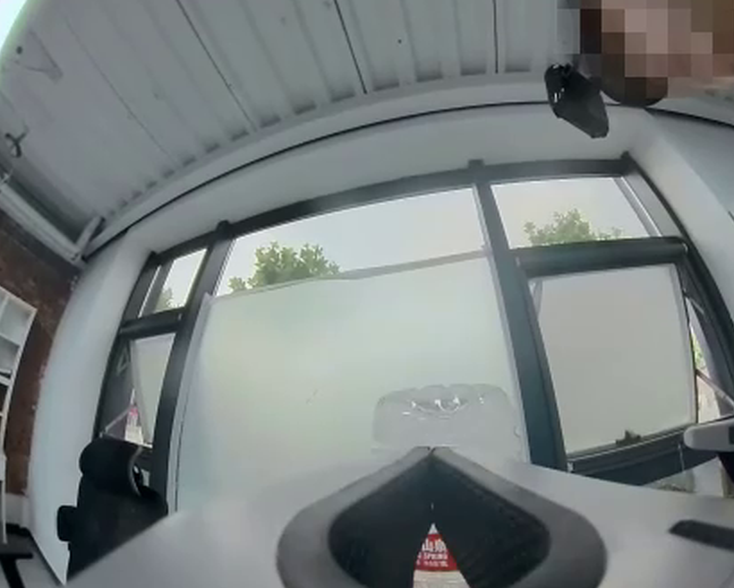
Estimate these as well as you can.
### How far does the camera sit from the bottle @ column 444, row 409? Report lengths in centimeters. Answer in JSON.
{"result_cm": 32.4}

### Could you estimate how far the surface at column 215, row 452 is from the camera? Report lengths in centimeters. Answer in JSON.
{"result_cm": 109.5}

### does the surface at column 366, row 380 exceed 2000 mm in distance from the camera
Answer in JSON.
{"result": false}

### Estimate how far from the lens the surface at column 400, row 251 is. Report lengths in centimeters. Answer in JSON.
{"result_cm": 129.4}

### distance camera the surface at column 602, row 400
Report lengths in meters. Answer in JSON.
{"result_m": 0.701}

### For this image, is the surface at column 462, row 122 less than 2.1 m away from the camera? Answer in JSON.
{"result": true}

